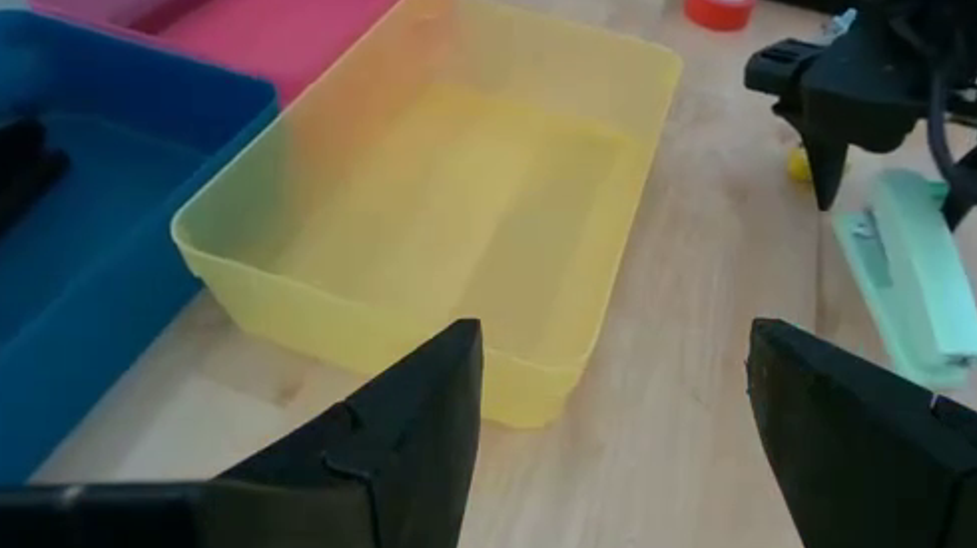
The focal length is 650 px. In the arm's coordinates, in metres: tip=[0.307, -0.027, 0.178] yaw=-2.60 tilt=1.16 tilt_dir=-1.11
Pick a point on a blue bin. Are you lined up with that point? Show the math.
Blue bin: at (22, 345)
Where the gripper would land, going straight down: below the image
Gap right in the image ≈ -0.182 m
Gap up in the image ≈ 0.071 m
Image right, in the arm's axes = (cos(yaw), sin(yaw)) = (cos(-2.60), sin(-2.60)) = (-0.857, -0.516)
Image up, in the arm's axes = (-sin(yaw), cos(yaw)) = (0.516, -0.857)
Move = gap right · image right + gap up · image up = -0.182 · (-0.857, -0.516) + 0.071 · (0.516, -0.857) = (0.193, 0.033) m
Goal = tip + move = (0.307, -0.027) + (0.193, 0.033) = (0.500, 0.006) m
Length of the move = √(0.193² + 0.033²) = 0.196 m
Lined up (within 0.02 m)? 0.196 ≥ 0.02, so no
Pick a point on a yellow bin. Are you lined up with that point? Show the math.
Yellow bin: at (421, 206)
Where the gripper would land, going straight down: below the image
Gap right in the image ≈ -0.057 m
Gap up in the image ≈ 0.215 m
Image right, in the arm's axes = (cos(yaw), sin(yaw)) = (cos(-2.60), sin(-2.60)) = (-0.857, -0.516)
Image up, in the arm's axes = (-sin(yaw), cos(yaw)) = (0.516, -0.857)
Move = gap right · image right + gap up · image up = -0.057 · (-0.857, -0.516) + 0.215 · (0.516, -0.857) = (0.160, -0.155) m
Goal = tip + move = (0.307, -0.027) + (0.160, -0.155) = (0.467, -0.182) m
Length of the move = √(0.160² + (-0.155)²) = 0.223 m
Lined up (within 0.02 m)? 0.223 ≥ 0.02, so no
